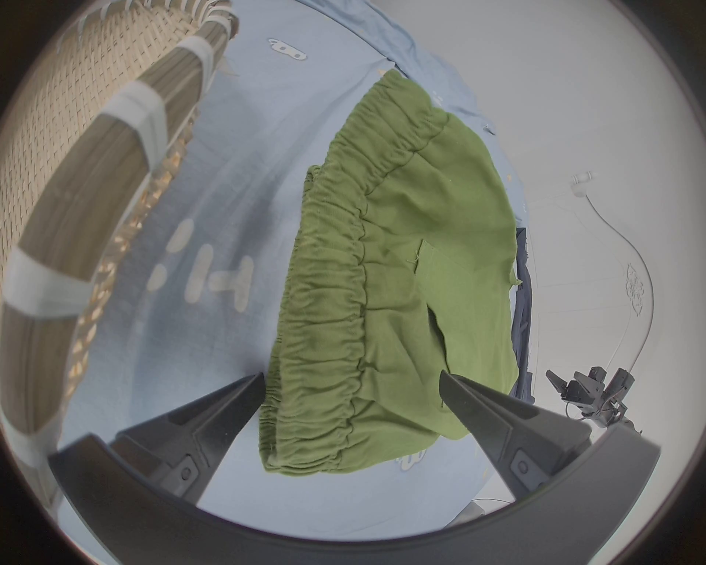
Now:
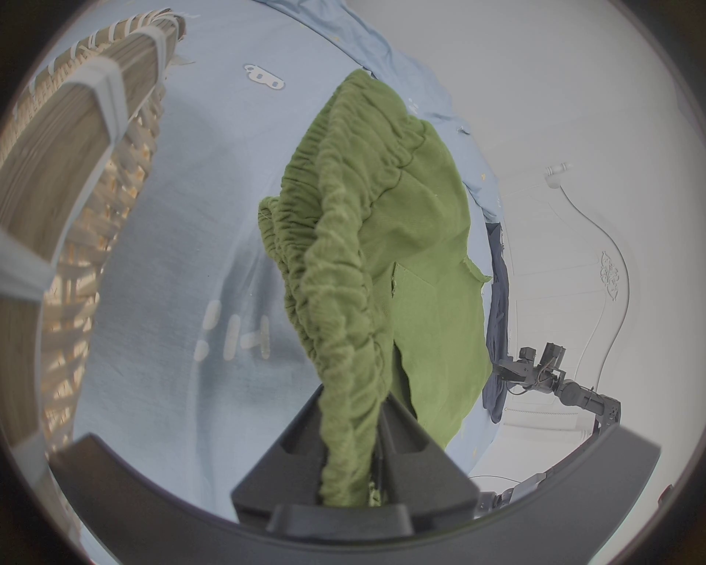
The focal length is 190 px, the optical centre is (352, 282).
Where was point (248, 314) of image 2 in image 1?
[224, 247]
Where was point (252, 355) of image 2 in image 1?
[221, 302]
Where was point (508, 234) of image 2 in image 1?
[532, 243]
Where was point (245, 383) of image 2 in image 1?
[206, 338]
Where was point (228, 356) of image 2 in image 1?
[191, 297]
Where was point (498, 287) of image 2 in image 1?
[523, 295]
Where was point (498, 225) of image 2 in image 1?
[523, 231]
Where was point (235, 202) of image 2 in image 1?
[238, 133]
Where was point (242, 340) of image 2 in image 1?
[211, 279]
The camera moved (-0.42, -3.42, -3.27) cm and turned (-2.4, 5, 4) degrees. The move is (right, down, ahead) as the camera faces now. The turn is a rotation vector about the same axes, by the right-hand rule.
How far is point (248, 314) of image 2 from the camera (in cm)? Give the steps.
In image 1: (224, 247)
Lens distortion: too large to triangulate
Estimated depth ≈ 10.5 cm
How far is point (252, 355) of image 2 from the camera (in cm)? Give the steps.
In image 1: (221, 302)
Lens distortion: too large to triangulate
Estimated depth ≈ 10.4 cm
